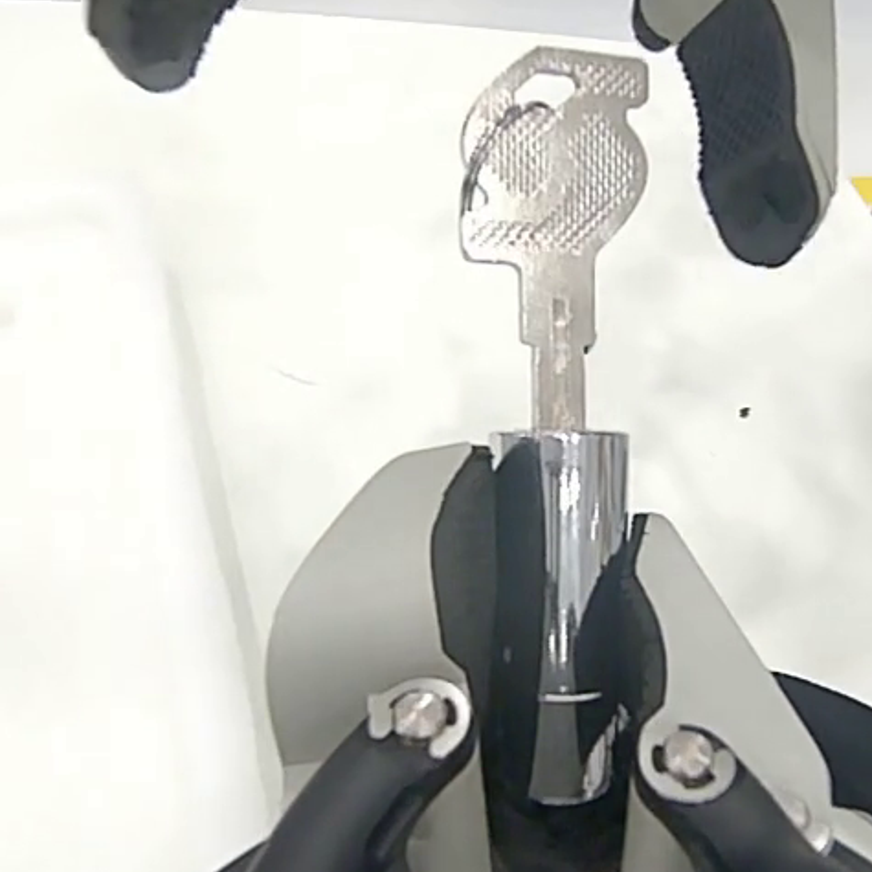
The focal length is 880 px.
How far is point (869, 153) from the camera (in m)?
1.816
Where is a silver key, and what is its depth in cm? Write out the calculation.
Position in the image: (557, 171)
Edges: (460, 237), (607, 240)
Size in pixels = sqrt((607 - 460)^2 + (240 - 237)^2) = 147 px
True size ≈ 2.0 cm
Distance = focal length * true size / size in pixels = 880 * 2.0 / 147 = 12.0 cm
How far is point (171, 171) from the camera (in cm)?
41.7
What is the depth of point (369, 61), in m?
0.518
